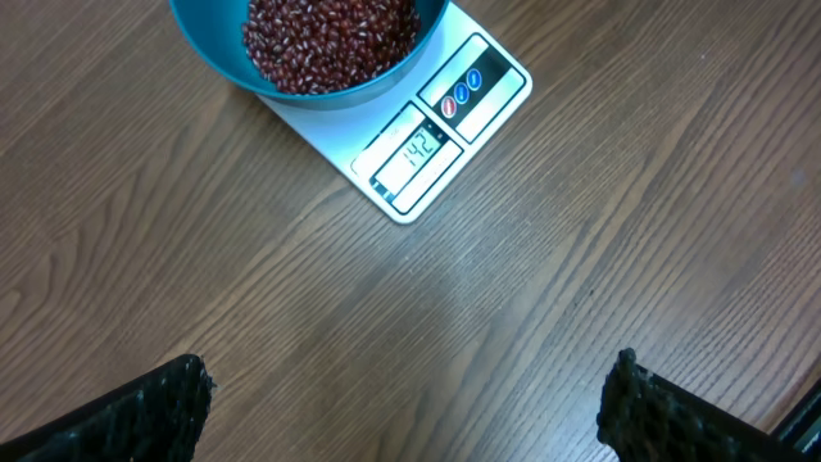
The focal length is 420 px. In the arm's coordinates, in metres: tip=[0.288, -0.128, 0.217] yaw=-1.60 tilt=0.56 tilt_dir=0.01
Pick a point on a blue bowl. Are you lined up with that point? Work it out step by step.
Blue bowl: at (214, 45)
Where the gripper would land: (418, 307)
Error right in the picture ≈ -0.128 m
Error up in the picture ≈ 0.165 m
Picture right, in the arm's axes = (cos(yaw), sin(yaw)) = (cos(-1.60), sin(-1.60)) = (-0.029, -1.000)
Picture up, in the arm's axes = (-sin(yaw), cos(yaw)) = (1.000, -0.029)
Move = error right × picture right + error up × picture up = -0.128 × (-0.029, -1.000) + 0.165 × (1.000, -0.029) = (0.169, 0.123) m
New position = tip + move = (0.288, -0.128) + (0.169, 0.123) = (0.457, -0.005) m
Distance to move = √(0.169² + 0.123²) = 0.209 m
Lined up (within 0.02 m)? 0.209 ≥ 0.02, so no
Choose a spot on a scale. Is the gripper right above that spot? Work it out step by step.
Scale: at (400, 141)
Where the gripper would land: (418, 307)
Error right in the picture ≈ -0.015 m
Error up in the picture ≈ 0.124 m
Picture right, in the arm's axes = (cos(yaw), sin(yaw)) = (cos(-1.60), sin(-1.60)) = (-0.029, -1.000)
Picture up, in the arm's axes = (-sin(yaw), cos(yaw)) = (1.000, -0.029)
Move = error right × picture right + error up × picture up = -0.015 × (-0.029, -1.000) + 0.124 × (1.000, -0.029) = (0.124, 0.011) m
New position = tip + move = (0.288, -0.128) + (0.124, 0.011) = (0.412, -0.117) m
Distance to move = √(0.124² + 0.011²) = 0.124 m
Lined up (within 0.02 m)? 0.124 ≥ 0.02, so no
